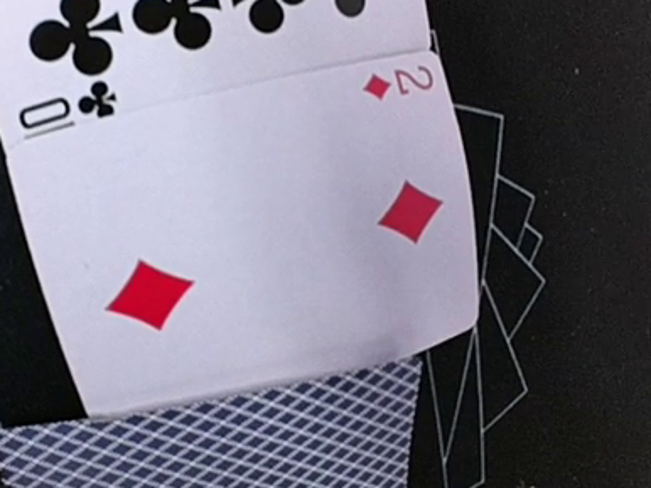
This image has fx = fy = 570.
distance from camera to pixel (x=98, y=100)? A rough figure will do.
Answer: 0.09 meters.
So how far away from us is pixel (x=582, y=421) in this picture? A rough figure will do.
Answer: 0.15 meters.
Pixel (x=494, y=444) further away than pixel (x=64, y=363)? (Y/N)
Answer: Y.
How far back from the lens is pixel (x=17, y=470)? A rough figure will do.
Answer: 0.09 meters.
